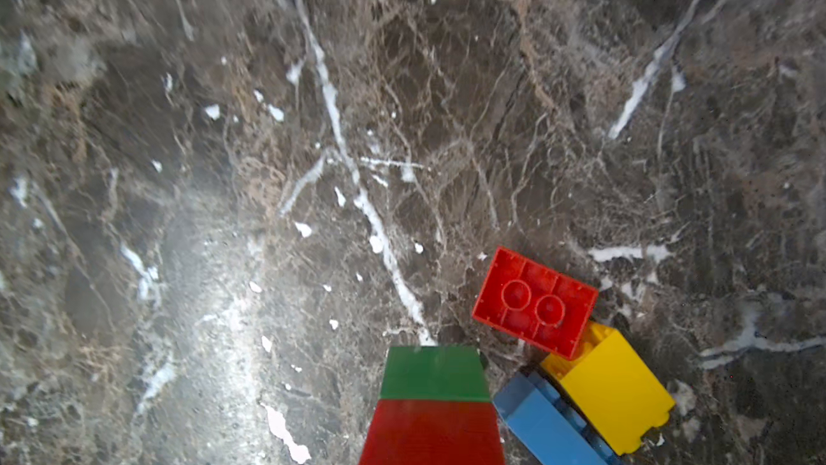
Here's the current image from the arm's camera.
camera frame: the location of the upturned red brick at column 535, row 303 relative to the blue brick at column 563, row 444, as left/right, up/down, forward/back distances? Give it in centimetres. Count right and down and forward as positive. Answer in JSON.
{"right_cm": -0.9, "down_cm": -5.3, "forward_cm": 1.3}

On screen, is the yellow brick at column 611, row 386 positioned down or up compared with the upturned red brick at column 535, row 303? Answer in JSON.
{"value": "down"}

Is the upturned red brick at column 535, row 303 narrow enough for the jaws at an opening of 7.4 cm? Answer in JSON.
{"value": true}

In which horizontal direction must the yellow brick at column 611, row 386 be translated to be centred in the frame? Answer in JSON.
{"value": "left"}

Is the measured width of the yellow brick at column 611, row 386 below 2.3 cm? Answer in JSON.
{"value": false}

